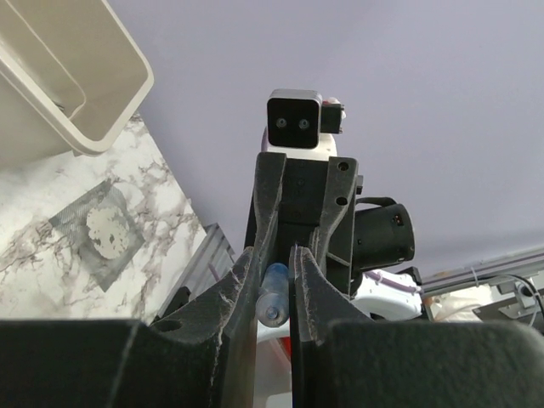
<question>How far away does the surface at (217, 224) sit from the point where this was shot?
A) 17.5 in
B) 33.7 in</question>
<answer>B)</answer>
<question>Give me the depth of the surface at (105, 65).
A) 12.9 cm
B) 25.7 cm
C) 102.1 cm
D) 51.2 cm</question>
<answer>D)</answer>
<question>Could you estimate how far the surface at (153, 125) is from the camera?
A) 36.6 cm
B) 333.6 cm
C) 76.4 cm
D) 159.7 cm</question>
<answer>C)</answer>
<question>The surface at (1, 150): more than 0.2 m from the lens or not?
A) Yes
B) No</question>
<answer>A)</answer>
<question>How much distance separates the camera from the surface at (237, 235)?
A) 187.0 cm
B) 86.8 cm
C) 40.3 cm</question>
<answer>B)</answer>
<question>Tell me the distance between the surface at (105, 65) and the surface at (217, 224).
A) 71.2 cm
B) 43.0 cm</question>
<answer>B)</answer>
